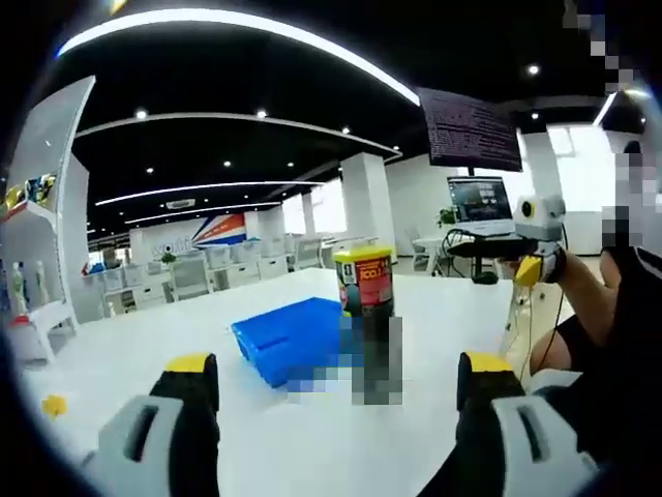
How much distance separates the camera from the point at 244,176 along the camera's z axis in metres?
4.90

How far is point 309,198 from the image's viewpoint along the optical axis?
613.3 centimetres

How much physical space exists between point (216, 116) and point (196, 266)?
1.94 metres

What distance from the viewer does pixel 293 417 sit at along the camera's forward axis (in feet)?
0.74

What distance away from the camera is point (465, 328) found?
381 mm

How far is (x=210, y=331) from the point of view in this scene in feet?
1.71

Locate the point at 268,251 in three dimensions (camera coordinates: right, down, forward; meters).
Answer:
(-0.895, -0.014, 2.701)

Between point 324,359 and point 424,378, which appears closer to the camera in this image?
point 424,378

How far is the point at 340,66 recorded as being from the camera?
1.90 metres

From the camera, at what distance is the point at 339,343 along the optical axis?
15.05 inches

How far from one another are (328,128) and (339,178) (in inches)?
93.57

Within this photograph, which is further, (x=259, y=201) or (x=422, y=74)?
(x=259, y=201)

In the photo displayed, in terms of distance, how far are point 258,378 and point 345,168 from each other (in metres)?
5.03

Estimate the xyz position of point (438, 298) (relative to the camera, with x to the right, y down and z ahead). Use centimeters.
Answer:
(29.2, 13.6, 57.8)

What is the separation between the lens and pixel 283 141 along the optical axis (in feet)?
12.08

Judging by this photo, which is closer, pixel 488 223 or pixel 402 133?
pixel 488 223

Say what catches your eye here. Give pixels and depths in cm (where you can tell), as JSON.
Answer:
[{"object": "laptop", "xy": [480, 200], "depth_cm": 83.0}, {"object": "blue box", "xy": [288, 340]}, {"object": "tall chip container", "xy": [365, 282], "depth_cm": 22.6}, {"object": "dark screen", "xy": [470, 129], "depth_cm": 71.9}, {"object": "white table", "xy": [259, 435]}]

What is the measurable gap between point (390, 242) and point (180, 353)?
4726 millimetres
